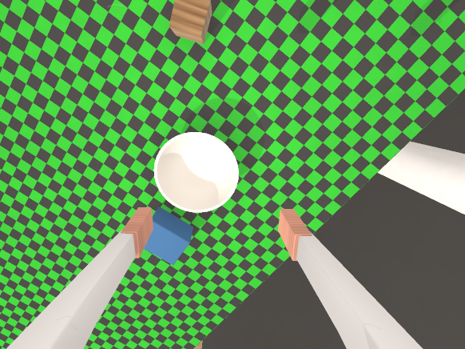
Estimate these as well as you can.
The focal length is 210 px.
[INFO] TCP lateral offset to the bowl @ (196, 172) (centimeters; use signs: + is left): 2
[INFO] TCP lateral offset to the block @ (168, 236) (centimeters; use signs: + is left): 5
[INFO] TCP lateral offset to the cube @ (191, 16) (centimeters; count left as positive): 2
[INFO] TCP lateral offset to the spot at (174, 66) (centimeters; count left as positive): 4
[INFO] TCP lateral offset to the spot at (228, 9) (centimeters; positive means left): -1
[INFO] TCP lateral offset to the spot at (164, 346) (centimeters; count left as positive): 7
